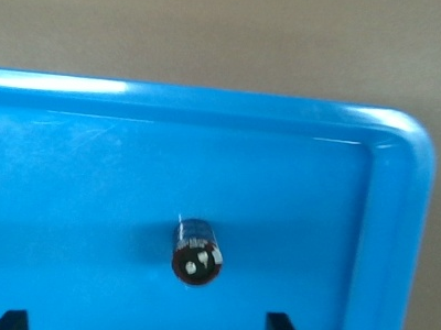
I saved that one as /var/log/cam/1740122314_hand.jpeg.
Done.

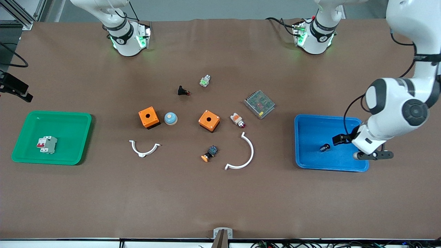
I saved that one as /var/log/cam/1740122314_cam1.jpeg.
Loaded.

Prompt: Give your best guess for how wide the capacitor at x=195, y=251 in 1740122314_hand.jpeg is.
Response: 28 mm

